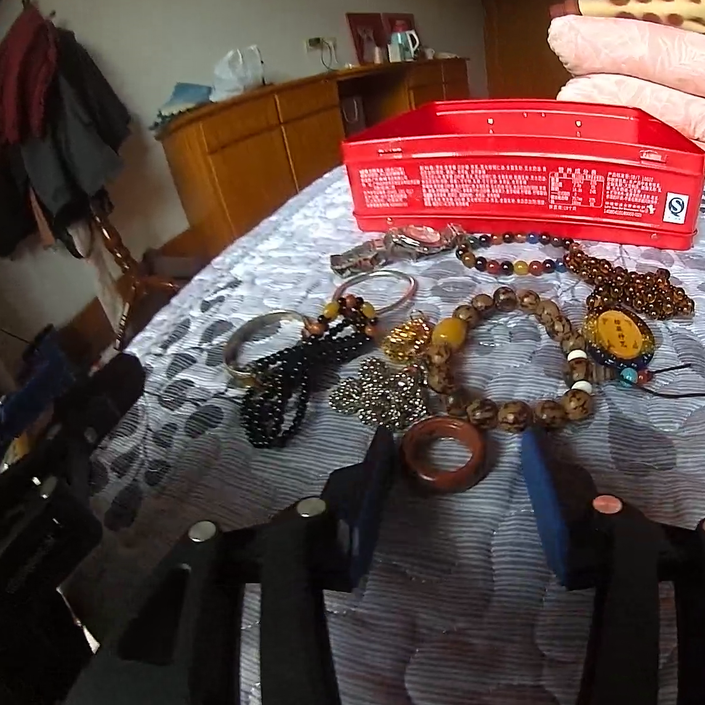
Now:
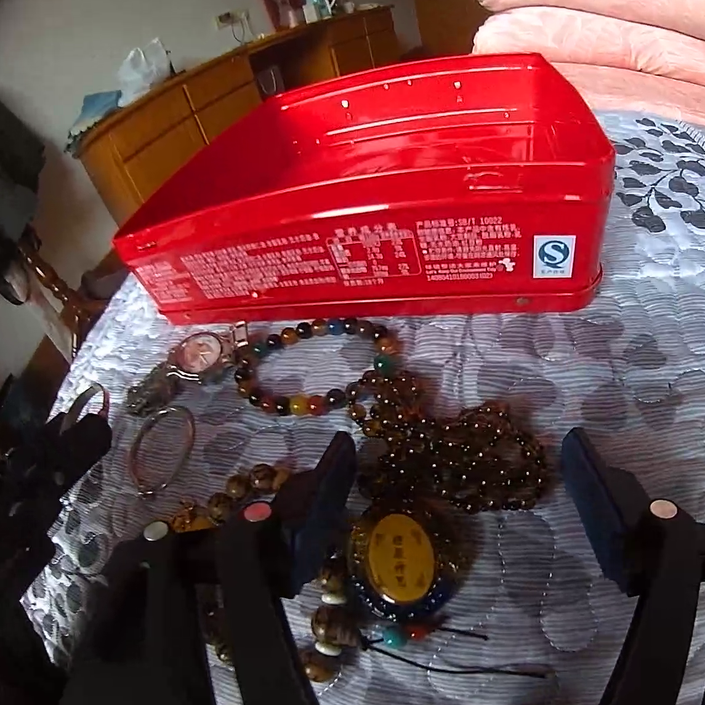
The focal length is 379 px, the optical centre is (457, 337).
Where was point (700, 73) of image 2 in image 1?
out of view
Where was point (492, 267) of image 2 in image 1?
[642, 209]
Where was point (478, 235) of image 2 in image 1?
[639, 187]
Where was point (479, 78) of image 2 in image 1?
[592, 119]
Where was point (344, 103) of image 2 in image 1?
[489, 120]
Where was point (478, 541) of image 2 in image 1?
[659, 335]
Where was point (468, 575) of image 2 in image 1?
[658, 352]
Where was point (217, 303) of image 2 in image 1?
[430, 210]
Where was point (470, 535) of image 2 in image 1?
[655, 331]
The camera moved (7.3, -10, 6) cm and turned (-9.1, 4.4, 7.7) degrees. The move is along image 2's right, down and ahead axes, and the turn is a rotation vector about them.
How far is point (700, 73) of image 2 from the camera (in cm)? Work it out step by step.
Match in image 1: out of view, so can't triangulate
Depth ~ 55.6 cm
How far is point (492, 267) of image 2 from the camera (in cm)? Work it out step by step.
Match in image 1: (642, 209)
Lens distortion: too large to triangulate
Depth ~ 13.8 cm
